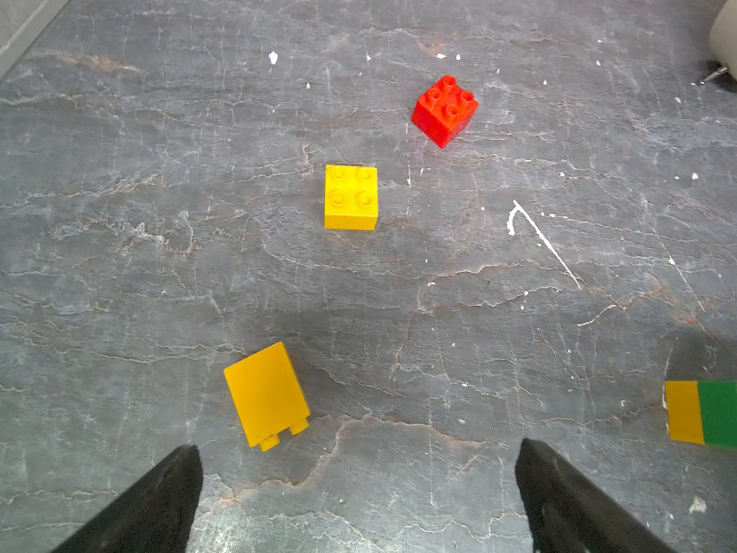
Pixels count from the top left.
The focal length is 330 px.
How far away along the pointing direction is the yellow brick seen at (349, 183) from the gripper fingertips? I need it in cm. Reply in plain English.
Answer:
The approach depth from the fingertips to the yellow brick seen at (349, 183) is about 14.1 centimetres.
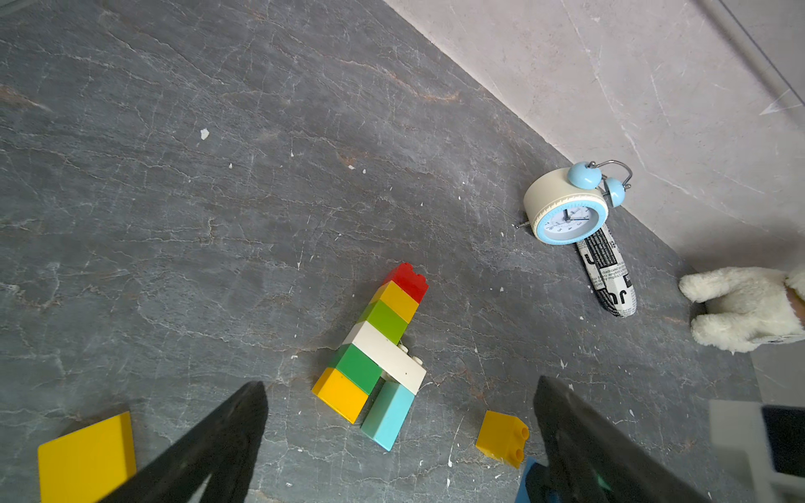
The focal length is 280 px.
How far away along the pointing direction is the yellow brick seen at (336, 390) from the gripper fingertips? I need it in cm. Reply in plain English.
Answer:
The approach depth from the fingertips to the yellow brick seen at (336, 390) is about 6.9 centimetres.
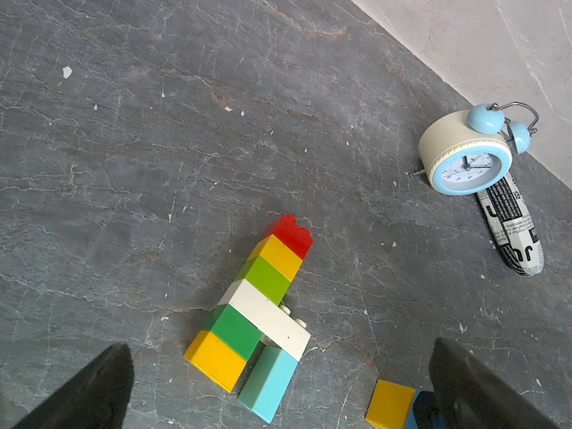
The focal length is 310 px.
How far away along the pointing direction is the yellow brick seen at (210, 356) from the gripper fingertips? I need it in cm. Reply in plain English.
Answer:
The approach depth from the fingertips to the yellow brick seen at (210, 356) is about 6.9 centimetres.
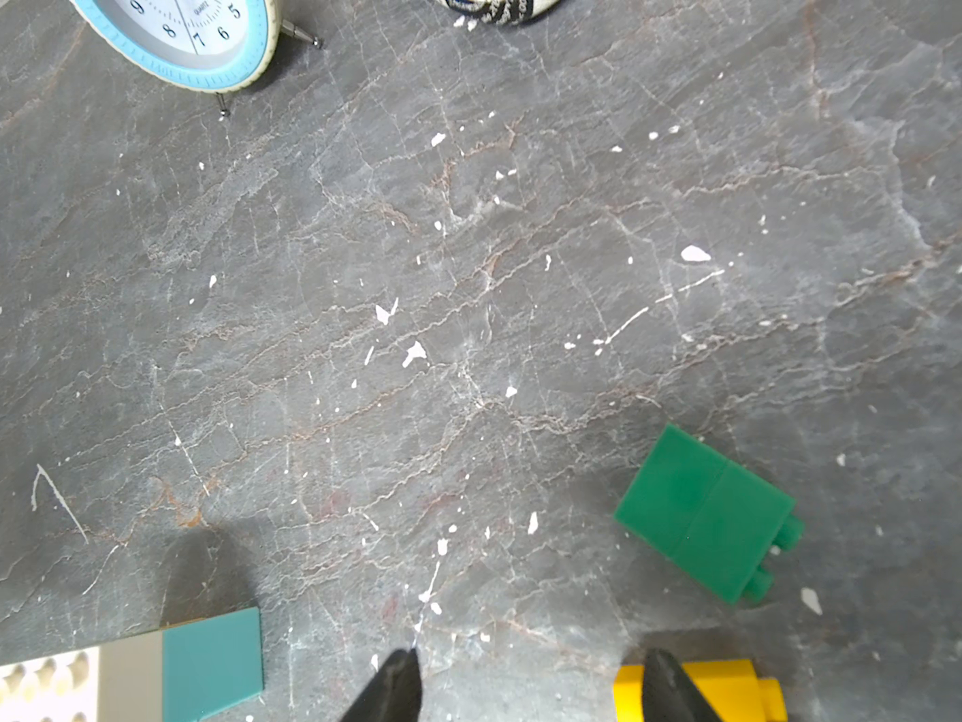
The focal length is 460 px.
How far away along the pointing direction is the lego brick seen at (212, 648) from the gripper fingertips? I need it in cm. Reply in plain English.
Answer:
The approach depth from the fingertips to the lego brick seen at (212, 648) is about 5.4 centimetres.
